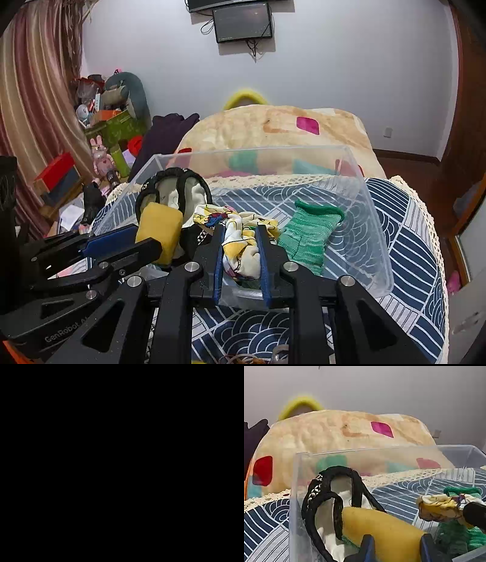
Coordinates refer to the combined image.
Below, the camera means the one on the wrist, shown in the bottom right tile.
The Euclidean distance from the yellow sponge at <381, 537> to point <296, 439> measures 54.5 centimetres.
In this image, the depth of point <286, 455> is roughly 51.9 centimetres.
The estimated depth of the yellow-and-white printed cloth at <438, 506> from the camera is 13.9 centimetres.
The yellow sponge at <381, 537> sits 11.4 centimetres from the camera.
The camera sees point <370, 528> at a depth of 12.3 centimetres.
